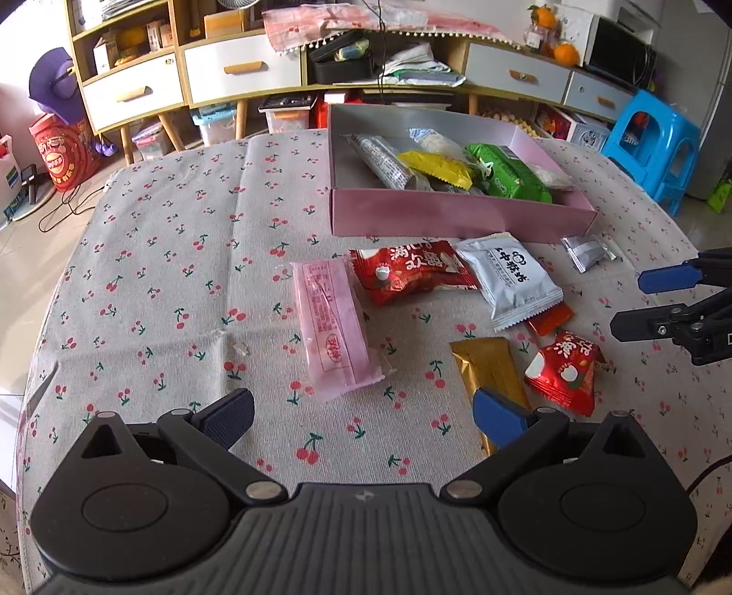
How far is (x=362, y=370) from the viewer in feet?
0.588

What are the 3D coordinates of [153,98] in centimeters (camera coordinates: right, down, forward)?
(-67.4, -68.5, 78.0)

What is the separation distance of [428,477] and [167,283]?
230 millimetres

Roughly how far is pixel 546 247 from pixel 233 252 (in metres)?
0.280

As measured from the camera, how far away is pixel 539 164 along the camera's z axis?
34.1 cm

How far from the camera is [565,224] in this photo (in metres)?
0.269

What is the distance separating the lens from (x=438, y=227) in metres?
0.266

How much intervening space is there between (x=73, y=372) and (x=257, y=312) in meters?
0.157

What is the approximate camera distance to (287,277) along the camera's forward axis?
241mm

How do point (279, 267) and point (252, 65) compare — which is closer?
point (279, 267)

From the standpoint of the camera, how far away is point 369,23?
758 mm

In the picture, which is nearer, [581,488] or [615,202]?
[581,488]

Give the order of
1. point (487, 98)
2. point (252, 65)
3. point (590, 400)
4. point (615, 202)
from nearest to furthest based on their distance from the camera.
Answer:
point (590, 400), point (615, 202), point (252, 65), point (487, 98)

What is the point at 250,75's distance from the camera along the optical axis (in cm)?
82.3

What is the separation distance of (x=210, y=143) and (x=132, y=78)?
0.397m

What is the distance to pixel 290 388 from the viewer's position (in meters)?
0.193

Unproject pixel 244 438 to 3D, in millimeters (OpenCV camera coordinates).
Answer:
(-66, 70, 172)

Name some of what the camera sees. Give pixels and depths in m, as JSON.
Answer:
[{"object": "orange packet", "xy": [552, 318], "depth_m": 0.224}, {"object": "white packet", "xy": [511, 279], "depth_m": 0.224}, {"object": "gold bar", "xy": [489, 370], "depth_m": 0.191}]
